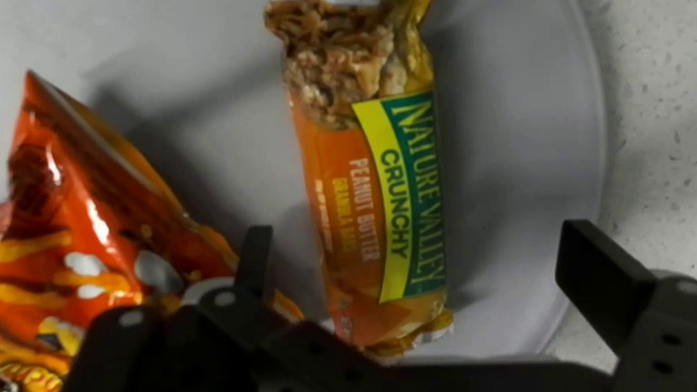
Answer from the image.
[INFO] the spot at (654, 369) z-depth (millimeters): 88
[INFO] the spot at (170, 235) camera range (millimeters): 154
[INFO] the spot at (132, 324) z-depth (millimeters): 103
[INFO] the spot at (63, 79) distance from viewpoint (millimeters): 159
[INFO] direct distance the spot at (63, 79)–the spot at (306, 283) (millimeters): 107
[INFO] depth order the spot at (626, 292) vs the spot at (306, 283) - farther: spot at (306, 283)
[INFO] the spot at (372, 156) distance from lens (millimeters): 157
